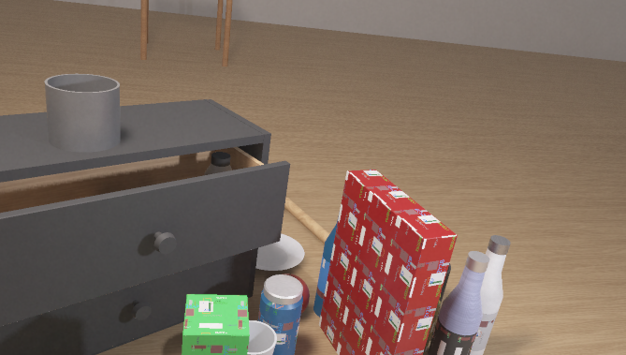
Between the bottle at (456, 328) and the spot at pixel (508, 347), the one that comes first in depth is the bottle at (456, 328).
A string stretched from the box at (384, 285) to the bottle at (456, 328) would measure 5 inches.
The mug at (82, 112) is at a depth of 25 inches.
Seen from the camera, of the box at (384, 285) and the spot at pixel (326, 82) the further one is the spot at pixel (326, 82).
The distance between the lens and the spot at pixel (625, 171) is 77 inches.
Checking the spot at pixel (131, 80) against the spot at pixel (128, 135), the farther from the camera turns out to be the spot at pixel (131, 80).
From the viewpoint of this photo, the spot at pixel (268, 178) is 30 inches away.
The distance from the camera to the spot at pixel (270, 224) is 31 inches.
